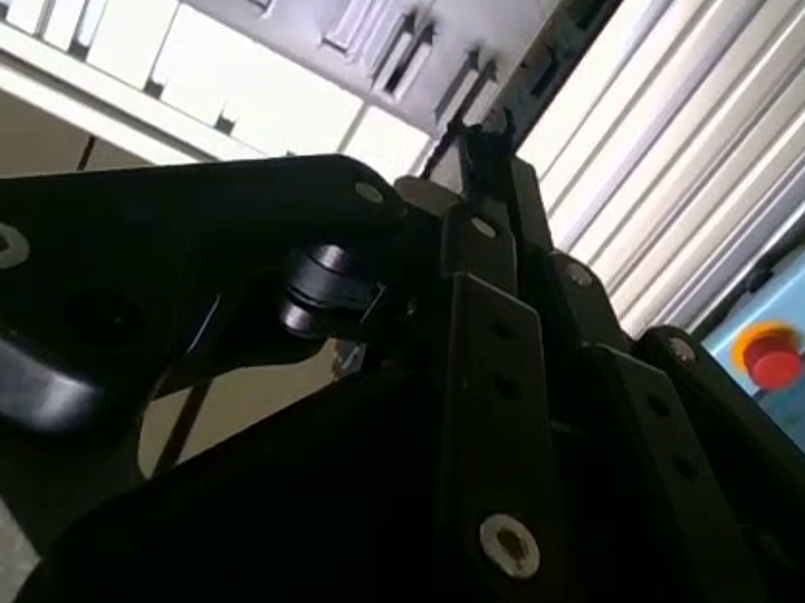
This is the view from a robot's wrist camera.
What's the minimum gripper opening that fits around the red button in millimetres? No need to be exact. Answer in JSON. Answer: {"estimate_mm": 29}
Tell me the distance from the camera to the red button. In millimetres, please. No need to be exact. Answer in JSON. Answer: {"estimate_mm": 403}
